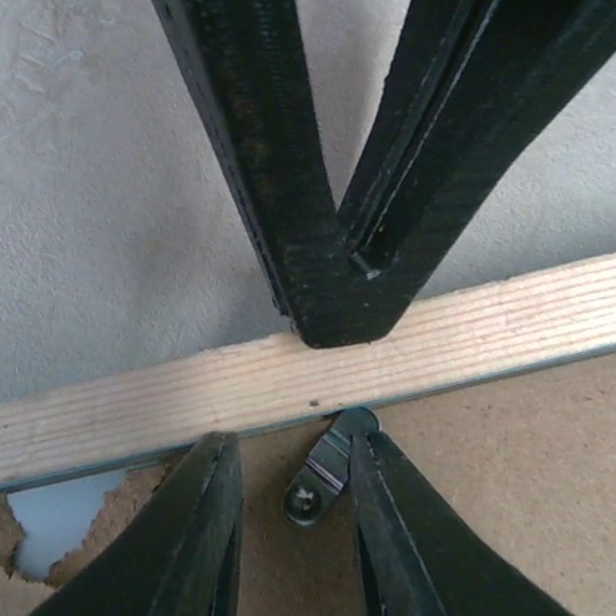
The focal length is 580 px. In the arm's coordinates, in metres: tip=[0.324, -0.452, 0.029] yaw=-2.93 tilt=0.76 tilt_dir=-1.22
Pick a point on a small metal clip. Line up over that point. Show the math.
Small metal clip: pixel (322, 474)
Going straight down, the gripper lands at: (296, 467)
Gap right in the picture: about 0.004 m
Gap up in the picture: about -0.001 m
Picture right, in the arm's axes = (cos(yaw), sin(yaw)) = (cos(-2.93), sin(-2.93)) = (-0.978, -0.210)
Picture up, in the arm's axes = (-sin(yaw), cos(yaw)) = (0.210, -0.978)
Move = gap right * picture right + gap up * picture up = 0.004 * (-0.978, -0.210) + (-0.001) * (0.210, -0.978) = (-0.004, 0.000) m
Goal = tip + move = (0.324, -0.452) + (-0.004, 0.000) = (0.320, -0.452) m
Distance to move = sqrt((-0.004)^2 + 0.000^2) = 0.004 m
Lined up before the move (within 0.02 m)? 0.004 < 0.02, so yes
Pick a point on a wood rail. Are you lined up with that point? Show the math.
Wood rail: pixel (110, 402)
Going straight down, the gripper lands at: (296, 467)
Gap right in the picture: about -0.030 m
Gap up in the picture: about 0.012 m
Picture right, in the arm's axes = (cos(yaw), sin(yaw)) = (cos(-2.93), sin(-2.93)) = (-0.978, -0.210)
Picture up, in the arm's axes = (-sin(yaw), cos(yaw)) = (0.210, -0.978)
Move = gap right * picture right + gap up * picture up = -0.030 * (-0.978, -0.210) + 0.012 * (0.210, -0.978) = (0.032, -0.005) m
Goal = tip + move = (0.324, -0.452) + (0.032, -0.005) = (0.356, -0.457) m
Distance to move = sqrt(0.032^2 + (-0.005)^2) = 0.032 m
Lined up (within 0.02 m)? 0.032 >= 0.02, so no
